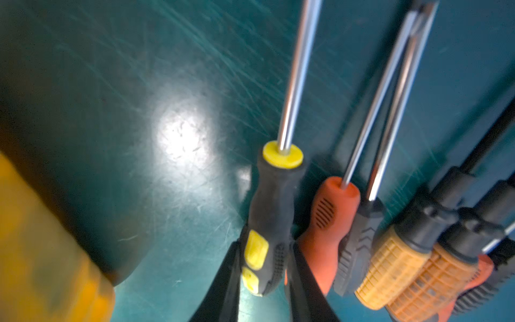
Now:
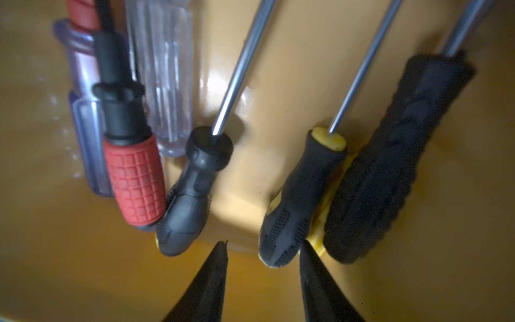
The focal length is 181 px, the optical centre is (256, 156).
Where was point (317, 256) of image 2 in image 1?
on the gripper
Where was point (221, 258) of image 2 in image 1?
on the gripper
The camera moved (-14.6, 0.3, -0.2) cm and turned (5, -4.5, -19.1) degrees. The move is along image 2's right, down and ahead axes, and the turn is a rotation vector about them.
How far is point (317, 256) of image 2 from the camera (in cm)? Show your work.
In image 1: it moves with the camera, so can't triangulate
Estimated depth: about 8.1 cm
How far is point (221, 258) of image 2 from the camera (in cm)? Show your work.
In image 1: it moves with the camera, so can't triangulate
Estimated depth: about 8.5 cm
